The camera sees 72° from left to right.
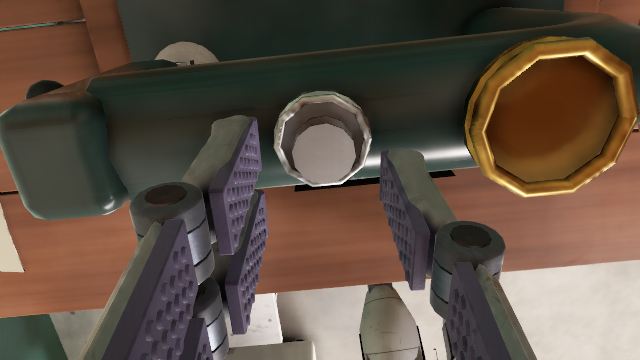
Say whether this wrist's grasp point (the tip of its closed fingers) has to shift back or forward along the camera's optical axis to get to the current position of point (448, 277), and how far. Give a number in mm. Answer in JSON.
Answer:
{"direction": "back", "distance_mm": 36}

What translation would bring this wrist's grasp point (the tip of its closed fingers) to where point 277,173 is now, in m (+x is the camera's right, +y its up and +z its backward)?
(-0.018, 0.010, -0.043)

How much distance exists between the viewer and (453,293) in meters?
0.090

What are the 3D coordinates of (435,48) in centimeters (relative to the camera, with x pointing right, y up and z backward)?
(4.4, 5.1, -17.0)

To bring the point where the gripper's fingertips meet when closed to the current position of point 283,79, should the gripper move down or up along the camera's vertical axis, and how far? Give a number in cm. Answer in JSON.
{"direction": "up", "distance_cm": 4.5}

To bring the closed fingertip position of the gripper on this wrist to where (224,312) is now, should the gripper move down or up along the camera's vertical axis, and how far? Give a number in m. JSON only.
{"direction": "down", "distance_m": 0.029}

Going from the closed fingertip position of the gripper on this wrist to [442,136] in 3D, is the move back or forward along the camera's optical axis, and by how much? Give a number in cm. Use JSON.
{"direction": "forward", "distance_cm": 3.4}

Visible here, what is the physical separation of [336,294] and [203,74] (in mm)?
1324

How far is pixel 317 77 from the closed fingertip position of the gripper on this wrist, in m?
0.057

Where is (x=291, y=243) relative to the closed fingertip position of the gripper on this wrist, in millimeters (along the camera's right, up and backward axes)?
(-29, -55, -301)

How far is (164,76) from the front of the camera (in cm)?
17.4

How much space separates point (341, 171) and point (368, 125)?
21mm

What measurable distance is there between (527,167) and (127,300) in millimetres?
148

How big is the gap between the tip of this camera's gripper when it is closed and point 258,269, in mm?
29

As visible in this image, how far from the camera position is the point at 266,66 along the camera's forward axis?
0.566ft

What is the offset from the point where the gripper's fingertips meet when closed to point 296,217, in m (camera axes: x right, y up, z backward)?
(-0.023, -0.029, -0.290)

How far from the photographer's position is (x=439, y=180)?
409 mm

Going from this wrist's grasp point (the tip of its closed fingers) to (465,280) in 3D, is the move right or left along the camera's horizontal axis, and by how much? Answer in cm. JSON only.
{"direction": "right", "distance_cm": 2.8}

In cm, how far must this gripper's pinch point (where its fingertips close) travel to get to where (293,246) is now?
30.9

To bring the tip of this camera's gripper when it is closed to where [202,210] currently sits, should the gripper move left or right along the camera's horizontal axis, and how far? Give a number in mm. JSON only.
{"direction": "left", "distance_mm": 25}
